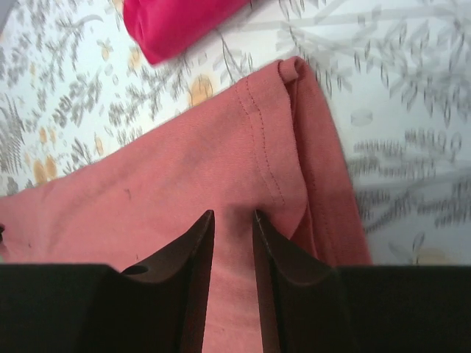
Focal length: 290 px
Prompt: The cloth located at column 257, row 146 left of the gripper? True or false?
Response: False.

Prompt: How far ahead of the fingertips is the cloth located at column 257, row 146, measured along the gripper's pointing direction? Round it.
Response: 0.02 meters.

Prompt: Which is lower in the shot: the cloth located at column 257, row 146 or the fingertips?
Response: The fingertips.

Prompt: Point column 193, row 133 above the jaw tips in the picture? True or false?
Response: True.

